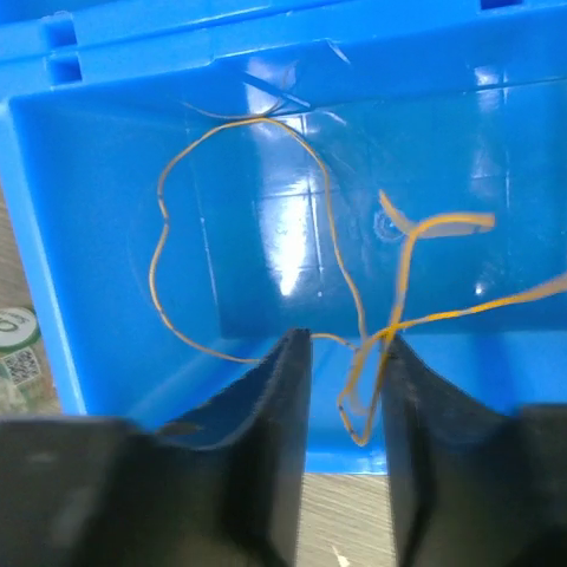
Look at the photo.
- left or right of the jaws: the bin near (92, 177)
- Left, no doubt.
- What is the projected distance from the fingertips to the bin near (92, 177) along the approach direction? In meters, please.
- Approximately 0.070 meters.
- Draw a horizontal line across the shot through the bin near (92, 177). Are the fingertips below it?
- Yes.
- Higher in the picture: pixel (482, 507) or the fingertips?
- The fingertips are higher in the picture.
